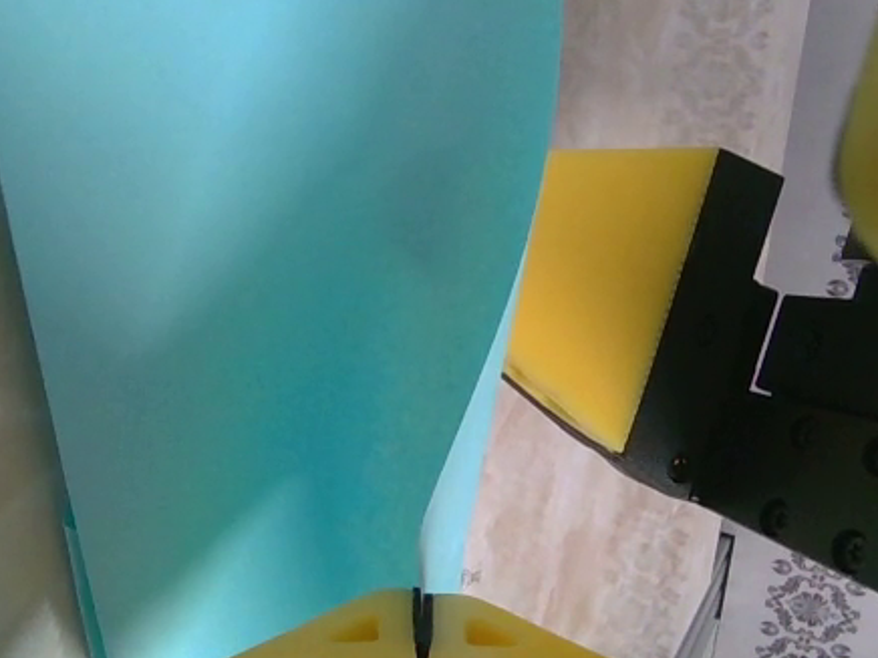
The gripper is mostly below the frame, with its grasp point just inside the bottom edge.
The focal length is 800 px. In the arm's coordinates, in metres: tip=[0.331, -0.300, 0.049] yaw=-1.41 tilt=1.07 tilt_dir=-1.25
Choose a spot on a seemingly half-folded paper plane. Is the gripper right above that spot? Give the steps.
Seemingly half-folded paper plane: pixel (270, 264)
Going straight down, the gripper lands at: (231, 566)
Gap right in the image ≈ 0.011 m
Gap up in the image ≈ 0.040 m
Image right, in the arm's axes = (cos(yaw), sin(yaw)) = (cos(-1.41), sin(-1.41)) = (0.160, -0.987)
Image up, in the arm's axes = (-sin(yaw), cos(yaw)) = (0.987, 0.160)
Move = gap right × image right + gap up × image up = 0.011 × (0.160, -0.987) + 0.040 × (0.987, 0.160) = (0.041, -0.004) m
Target = tip + move = (0.331, -0.300) + (0.041, -0.004) = (0.372, -0.304) m
Length of the move = √(0.041² + (-0.004)²) = 0.041 m
Lined up (within 0.02 m)? 0.041 ≥ 0.02, so no
